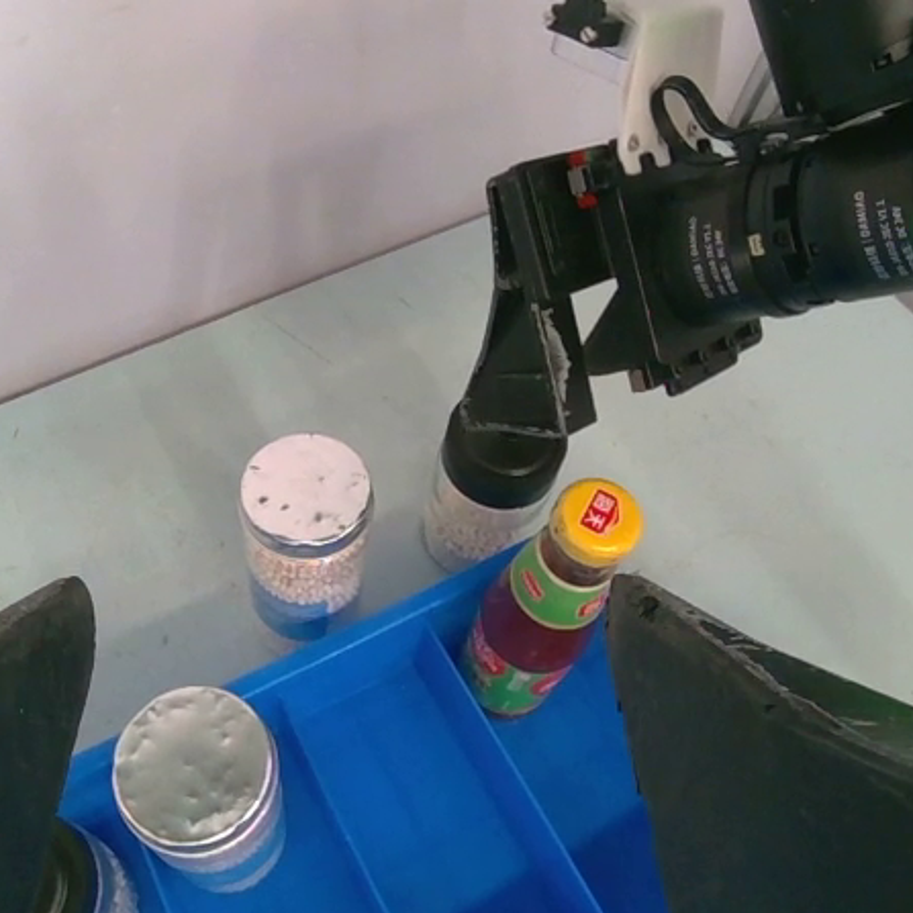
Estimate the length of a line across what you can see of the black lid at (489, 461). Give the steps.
True span ≈ 5.8 cm
Endpoints: (441, 448), (553, 478)
Span in the image = sqrt((553 - 441)^2 + (478 - 448)^2) = 116 px
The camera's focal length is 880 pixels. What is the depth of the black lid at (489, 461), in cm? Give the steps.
Depth = focal length * true span / span in the image = 880 * 5.8 / 116 = 44.0 cm
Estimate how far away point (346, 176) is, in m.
0.58
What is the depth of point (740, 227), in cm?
29.3
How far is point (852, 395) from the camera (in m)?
0.61
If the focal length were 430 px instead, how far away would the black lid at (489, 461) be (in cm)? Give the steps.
Depth = focal length * true span / span in the image = 430 * 5.8 / 116 = 21.5 cm
